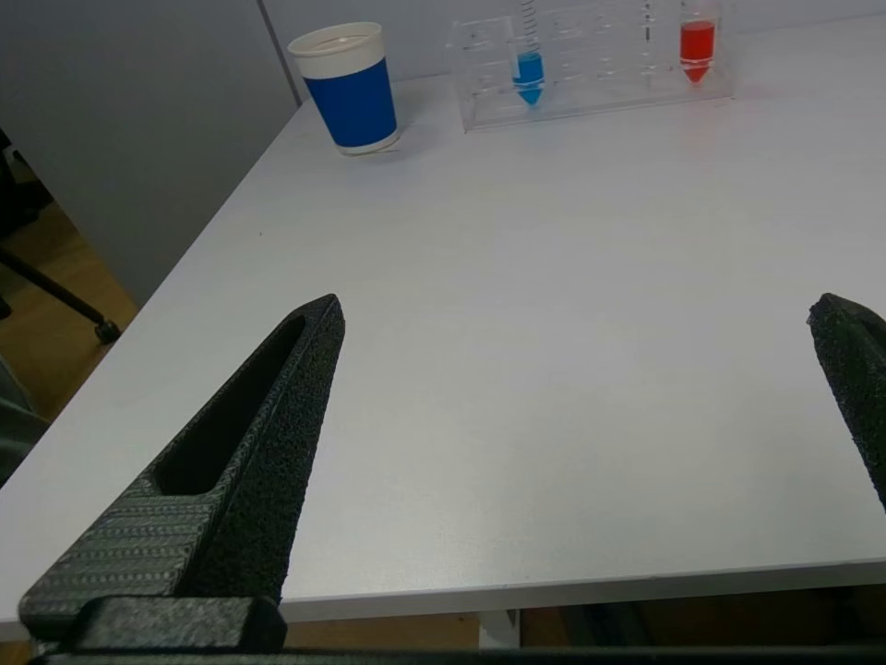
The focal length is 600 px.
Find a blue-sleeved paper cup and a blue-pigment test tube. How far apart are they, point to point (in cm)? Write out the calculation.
Blue-sleeved paper cup: pixel (339, 54), depth ≈ 47.1 cm
Blue-pigment test tube: pixel (532, 75), depth ≈ 53.4 cm
Gap in the image plane ≈ 15.4 cm
Depth gap = 53.4 - 47.1 = 6.3 cm
Straight-line distance = √(gap in the image plane² + depth gap²) = √(15.4² + 6.3²) = 16.6 cm
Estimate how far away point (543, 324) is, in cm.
31.9
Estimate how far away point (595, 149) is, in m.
0.464
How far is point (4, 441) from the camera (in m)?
1.131
